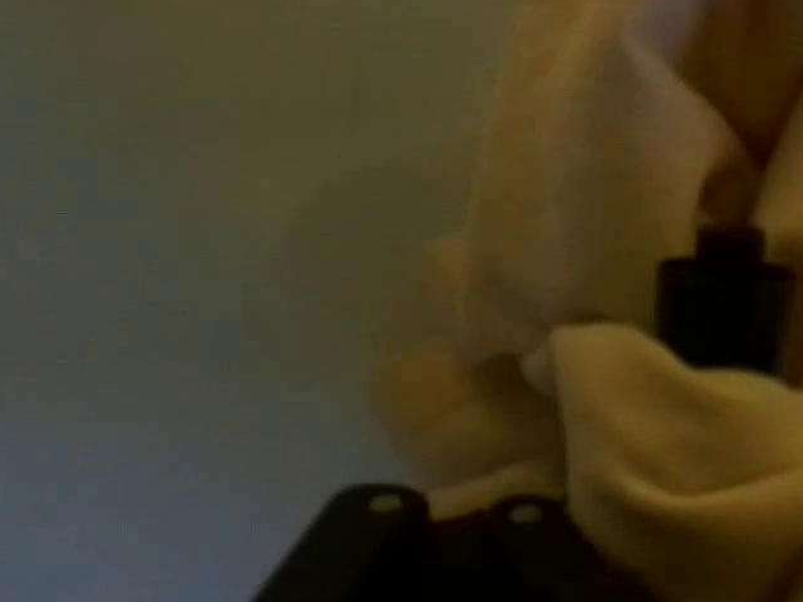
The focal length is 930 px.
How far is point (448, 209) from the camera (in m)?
0.22
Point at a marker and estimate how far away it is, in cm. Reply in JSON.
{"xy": [726, 311], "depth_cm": 14.5}
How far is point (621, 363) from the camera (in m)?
0.14
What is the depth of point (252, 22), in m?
0.22
